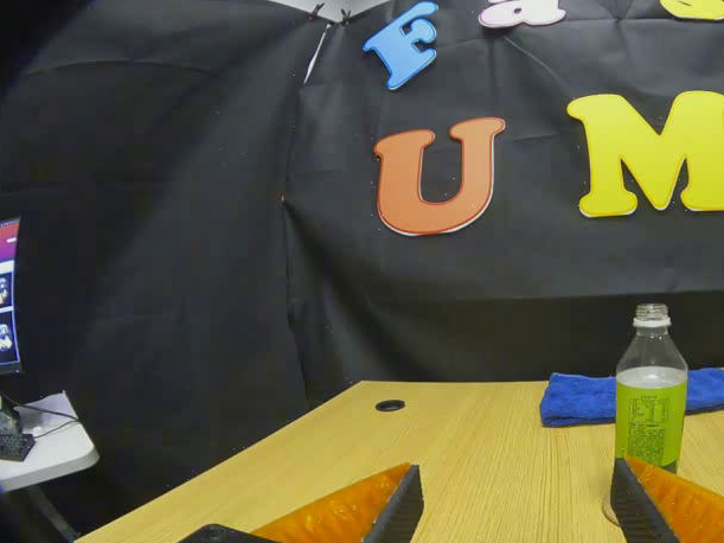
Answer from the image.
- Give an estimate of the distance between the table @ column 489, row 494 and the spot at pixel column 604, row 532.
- They're about 12 centimetres apart.
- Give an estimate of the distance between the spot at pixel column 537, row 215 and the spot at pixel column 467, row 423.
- They're about 41 centimetres apart.
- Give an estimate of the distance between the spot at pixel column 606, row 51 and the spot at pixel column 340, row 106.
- They're about 63 centimetres apart.
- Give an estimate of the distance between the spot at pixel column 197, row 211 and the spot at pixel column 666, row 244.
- They're about 94 centimetres apart.
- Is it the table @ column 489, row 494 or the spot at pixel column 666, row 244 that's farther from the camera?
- The spot at pixel column 666, row 244, it's more distant.
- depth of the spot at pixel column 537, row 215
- 60 centimetres.
